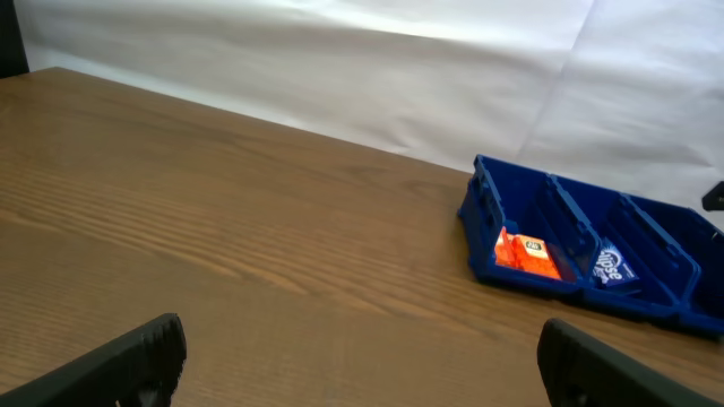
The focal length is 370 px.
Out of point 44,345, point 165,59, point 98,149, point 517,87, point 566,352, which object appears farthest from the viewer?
point 165,59

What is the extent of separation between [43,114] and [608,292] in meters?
0.701

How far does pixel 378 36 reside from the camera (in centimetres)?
51.2

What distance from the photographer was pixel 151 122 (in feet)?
1.703

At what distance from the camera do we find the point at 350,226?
1.371 feet

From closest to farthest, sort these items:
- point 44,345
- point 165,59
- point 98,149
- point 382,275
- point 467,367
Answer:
point 44,345
point 467,367
point 382,275
point 98,149
point 165,59

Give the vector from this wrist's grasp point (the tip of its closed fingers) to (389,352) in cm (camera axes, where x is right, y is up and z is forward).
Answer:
(2.8, -8.1, 19.3)

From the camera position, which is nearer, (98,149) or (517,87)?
(98,149)

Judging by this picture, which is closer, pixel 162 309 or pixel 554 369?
pixel 554 369

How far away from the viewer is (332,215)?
42.7 centimetres

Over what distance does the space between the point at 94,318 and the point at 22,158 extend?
252mm

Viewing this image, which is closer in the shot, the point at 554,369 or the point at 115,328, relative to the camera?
the point at 554,369

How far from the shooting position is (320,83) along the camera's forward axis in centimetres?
55.8

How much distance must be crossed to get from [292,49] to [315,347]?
42.9cm

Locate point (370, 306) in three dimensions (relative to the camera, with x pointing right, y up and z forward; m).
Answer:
(0.015, -0.091, 0.324)

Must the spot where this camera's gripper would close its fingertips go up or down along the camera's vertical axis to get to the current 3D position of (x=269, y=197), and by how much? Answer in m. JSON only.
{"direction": "up", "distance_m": 0.044}

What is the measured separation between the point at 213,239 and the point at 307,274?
98 mm

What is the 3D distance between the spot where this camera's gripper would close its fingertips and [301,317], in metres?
0.216

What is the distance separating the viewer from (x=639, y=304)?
1.186 feet

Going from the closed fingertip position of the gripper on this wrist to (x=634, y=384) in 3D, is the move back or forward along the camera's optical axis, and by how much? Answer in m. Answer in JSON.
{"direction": "back", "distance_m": 0.034}

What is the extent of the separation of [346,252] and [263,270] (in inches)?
3.47

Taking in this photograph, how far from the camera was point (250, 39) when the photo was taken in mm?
538

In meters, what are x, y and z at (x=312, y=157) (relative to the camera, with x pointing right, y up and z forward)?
(-0.060, 0.069, 0.540)

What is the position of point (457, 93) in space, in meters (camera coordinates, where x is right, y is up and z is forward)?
(0.152, 0.163, 0.537)

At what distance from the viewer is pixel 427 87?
53.8 cm

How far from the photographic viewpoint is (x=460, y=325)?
12.99 inches

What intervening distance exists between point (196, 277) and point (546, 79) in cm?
50.9
